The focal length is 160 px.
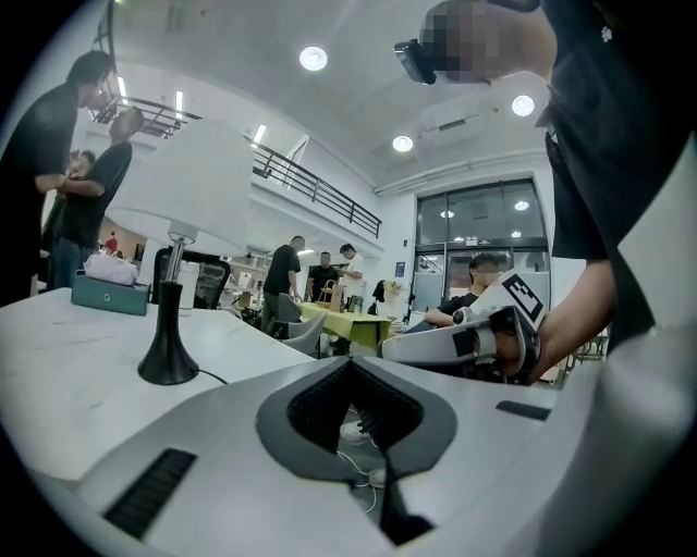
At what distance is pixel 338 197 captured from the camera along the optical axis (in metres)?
4.203

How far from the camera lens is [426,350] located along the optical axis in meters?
0.117

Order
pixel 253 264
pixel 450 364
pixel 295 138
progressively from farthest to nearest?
pixel 295 138 > pixel 253 264 > pixel 450 364

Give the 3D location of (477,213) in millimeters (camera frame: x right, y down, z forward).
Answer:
(3473, -1756, 3614)

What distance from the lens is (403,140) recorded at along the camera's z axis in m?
3.266

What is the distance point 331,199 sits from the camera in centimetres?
410.4

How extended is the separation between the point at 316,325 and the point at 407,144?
4670 millimetres

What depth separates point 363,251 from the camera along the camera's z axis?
5005 millimetres

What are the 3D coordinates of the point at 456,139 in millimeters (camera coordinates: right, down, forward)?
(2817, -3625, 3063)

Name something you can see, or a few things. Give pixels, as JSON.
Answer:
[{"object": "lamp", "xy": [175, 217]}]

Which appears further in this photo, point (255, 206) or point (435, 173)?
point (435, 173)

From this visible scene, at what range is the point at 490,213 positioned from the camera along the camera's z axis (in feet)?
11.043

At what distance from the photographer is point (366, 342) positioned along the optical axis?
5.559 feet

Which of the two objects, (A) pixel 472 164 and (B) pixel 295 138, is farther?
(B) pixel 295 138

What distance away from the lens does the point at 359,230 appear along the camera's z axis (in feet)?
14.667

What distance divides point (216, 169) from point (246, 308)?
2.924m

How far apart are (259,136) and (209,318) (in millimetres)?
5687

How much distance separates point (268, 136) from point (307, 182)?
2.202 metres
